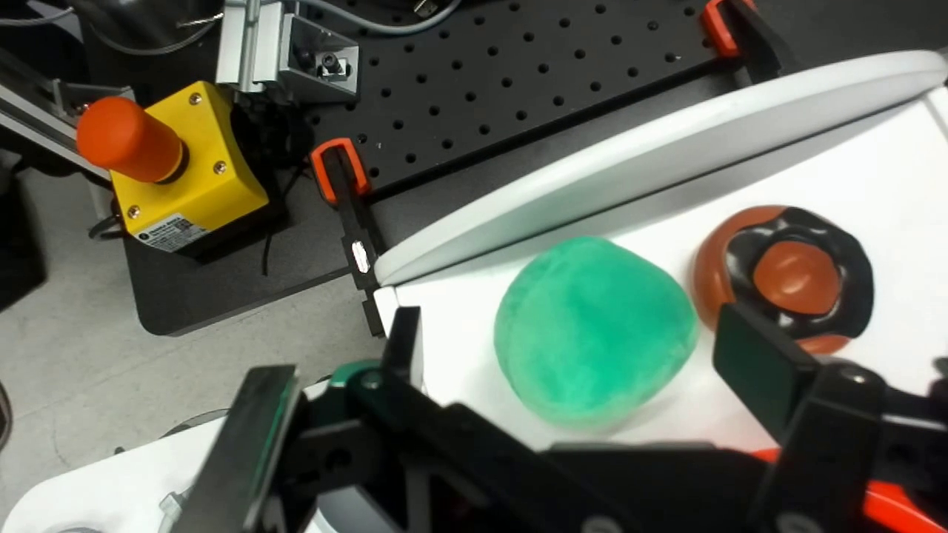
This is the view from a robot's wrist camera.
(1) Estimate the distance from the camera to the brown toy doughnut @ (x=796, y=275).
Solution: around 8 in
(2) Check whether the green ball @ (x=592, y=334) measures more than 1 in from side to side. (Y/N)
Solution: Y
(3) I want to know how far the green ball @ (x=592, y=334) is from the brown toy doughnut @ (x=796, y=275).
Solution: around 3 in
